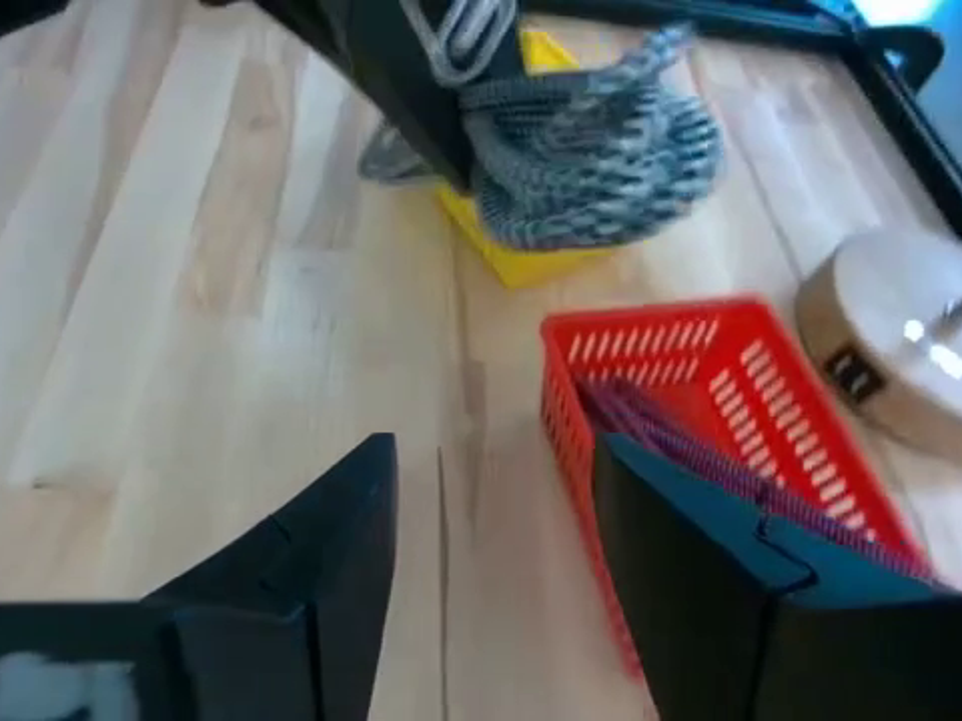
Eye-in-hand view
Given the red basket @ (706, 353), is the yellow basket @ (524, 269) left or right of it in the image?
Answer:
Left.
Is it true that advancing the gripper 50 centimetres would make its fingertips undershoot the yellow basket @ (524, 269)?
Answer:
No.
